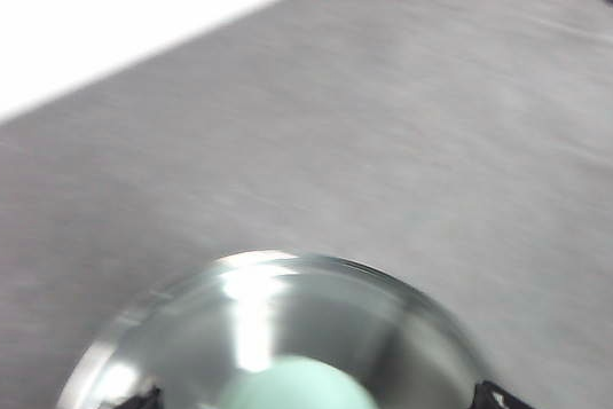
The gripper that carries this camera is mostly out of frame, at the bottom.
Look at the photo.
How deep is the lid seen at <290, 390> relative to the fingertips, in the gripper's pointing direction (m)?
Something like 0.02 m.
